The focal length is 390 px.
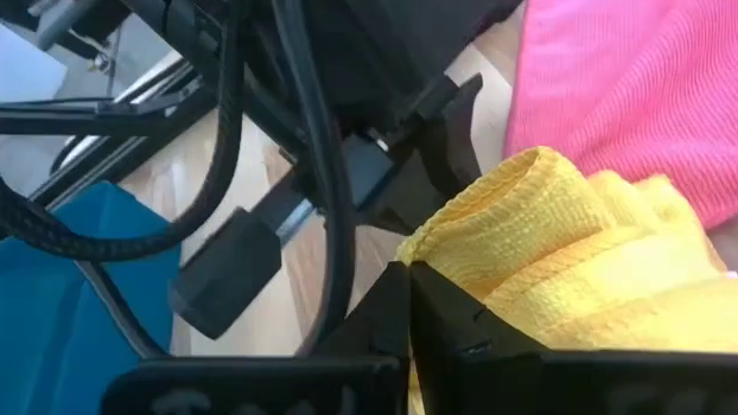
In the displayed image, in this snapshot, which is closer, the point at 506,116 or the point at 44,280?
the point at 506,116

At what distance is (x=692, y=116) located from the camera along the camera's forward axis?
0.166m

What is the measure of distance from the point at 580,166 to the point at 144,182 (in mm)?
390

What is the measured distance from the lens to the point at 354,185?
0.125m

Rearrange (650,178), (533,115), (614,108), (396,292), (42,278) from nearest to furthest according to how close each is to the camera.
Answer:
1. (396,292)
2. (650,178)
3. (614,108)
4. (533,115)
5. (42,278)

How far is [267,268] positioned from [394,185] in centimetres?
4.9

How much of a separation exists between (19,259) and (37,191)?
16.7 centimetres

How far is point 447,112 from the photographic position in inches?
5.36

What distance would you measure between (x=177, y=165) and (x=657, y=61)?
0.375m

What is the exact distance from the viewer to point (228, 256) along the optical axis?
0.104 metres

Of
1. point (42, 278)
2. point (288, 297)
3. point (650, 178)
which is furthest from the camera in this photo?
point (42, 278)

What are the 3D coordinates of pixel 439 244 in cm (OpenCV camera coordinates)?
(2.0, 1.1, 11.1)

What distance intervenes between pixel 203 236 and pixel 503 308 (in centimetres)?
26.0

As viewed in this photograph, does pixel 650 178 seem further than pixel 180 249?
No

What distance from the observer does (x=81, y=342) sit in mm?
203

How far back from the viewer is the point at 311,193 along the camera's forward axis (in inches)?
4.97

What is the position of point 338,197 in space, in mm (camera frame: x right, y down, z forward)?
(-8, -2, 95)

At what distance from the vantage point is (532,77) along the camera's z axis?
21.9cm

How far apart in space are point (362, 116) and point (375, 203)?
28 millimetres

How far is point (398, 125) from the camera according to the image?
127 mm

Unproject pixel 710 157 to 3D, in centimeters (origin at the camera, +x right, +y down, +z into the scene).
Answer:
(13.9, -2.1, 15.7)

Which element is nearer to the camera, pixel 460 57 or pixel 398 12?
pixel 398 12

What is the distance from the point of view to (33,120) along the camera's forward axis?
338 mm
